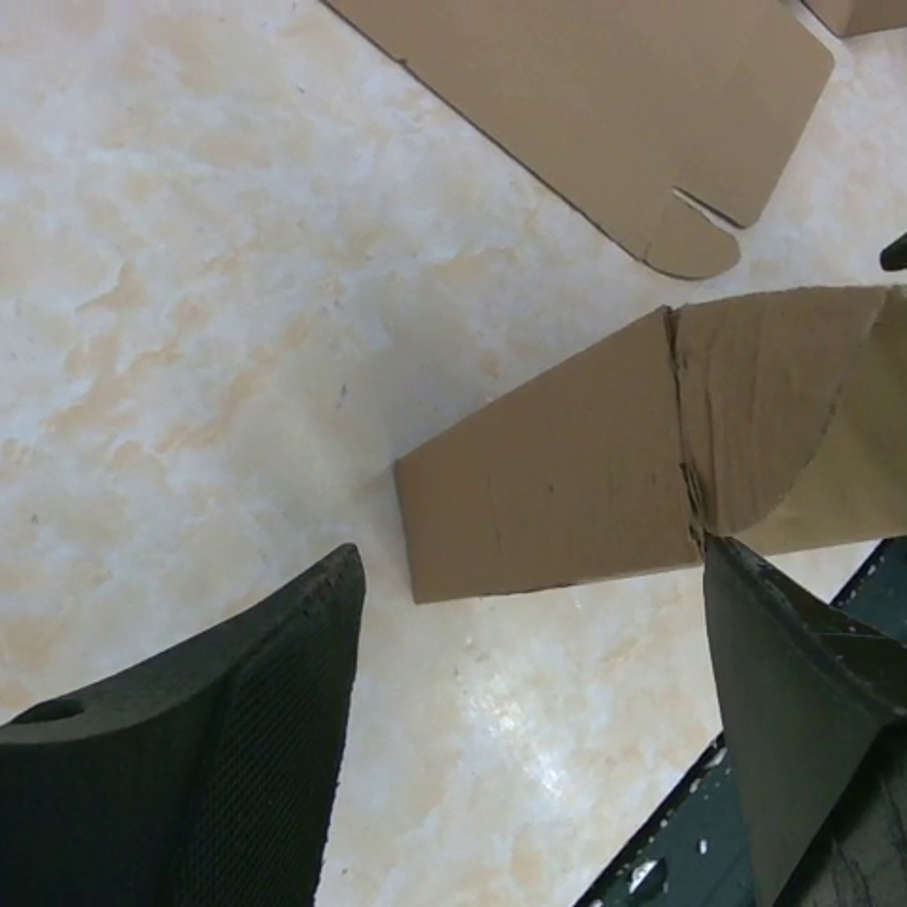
> How much more forward travel do the fingers need to be level with the paper box located at [794, 420]? Measure in centimetres. Roughly is fine.
About 3 centimeters
> How big is the sideways gap from the hand to the paper box located at [794, 420], and which way? Measure in centimetres. Roughly is fine.
Right 5 centimeters
